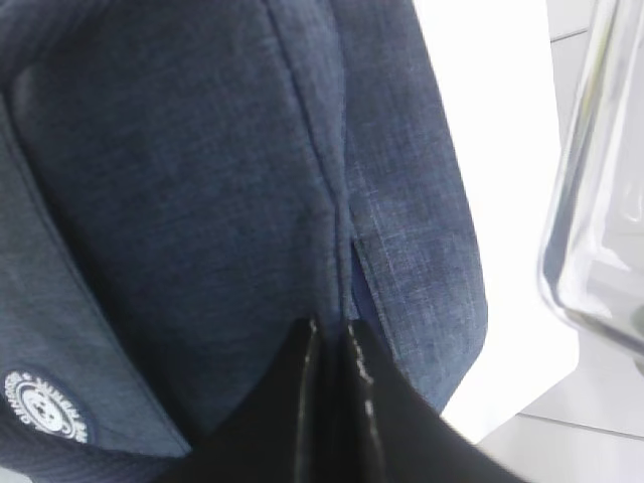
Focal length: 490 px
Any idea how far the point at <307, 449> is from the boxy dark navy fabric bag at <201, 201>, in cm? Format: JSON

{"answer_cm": 6.8}

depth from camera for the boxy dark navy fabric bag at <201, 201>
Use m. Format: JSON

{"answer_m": 0.119}

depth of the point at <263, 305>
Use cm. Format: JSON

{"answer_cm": 12.2}

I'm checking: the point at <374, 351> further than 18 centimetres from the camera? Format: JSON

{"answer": false}

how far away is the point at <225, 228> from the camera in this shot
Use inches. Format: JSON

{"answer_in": 4.7}

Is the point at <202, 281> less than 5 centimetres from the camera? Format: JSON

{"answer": false}

